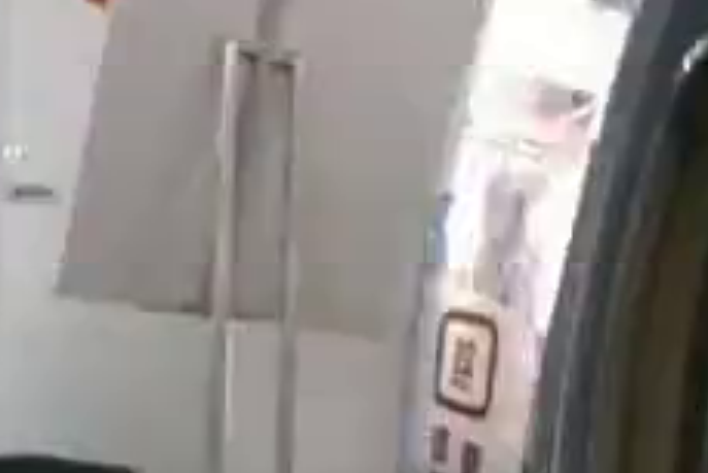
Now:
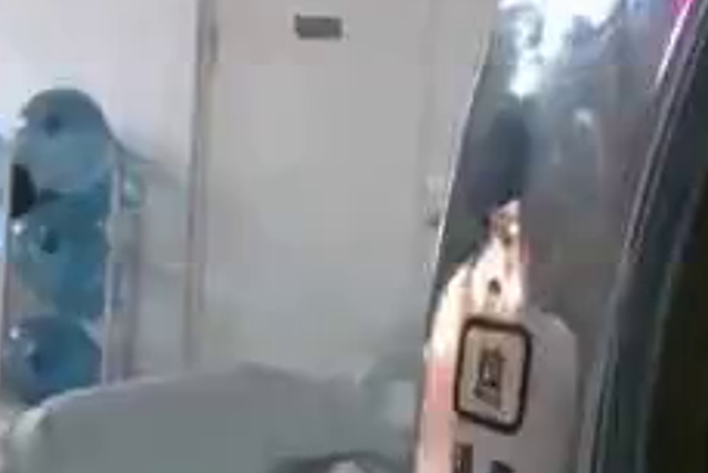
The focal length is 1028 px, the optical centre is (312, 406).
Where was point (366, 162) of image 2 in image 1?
out of view
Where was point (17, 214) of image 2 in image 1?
out of view
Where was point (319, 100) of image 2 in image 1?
out of view
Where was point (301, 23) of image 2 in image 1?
out of view
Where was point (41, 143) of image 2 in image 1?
out of view
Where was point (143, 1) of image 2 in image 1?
out of view
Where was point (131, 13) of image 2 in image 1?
out of view
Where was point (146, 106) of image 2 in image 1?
out of view
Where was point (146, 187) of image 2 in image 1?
out of view
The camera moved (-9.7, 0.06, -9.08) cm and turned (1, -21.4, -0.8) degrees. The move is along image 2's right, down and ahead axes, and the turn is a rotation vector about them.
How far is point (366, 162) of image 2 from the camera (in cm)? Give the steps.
In image 1: out of view, so can't triangulate
Estimated depth ≈ 298.7 cm
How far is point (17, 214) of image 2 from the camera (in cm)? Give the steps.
In image 1: out of view, so can't triangulate
Estimated depth ≈ 263.5 cm
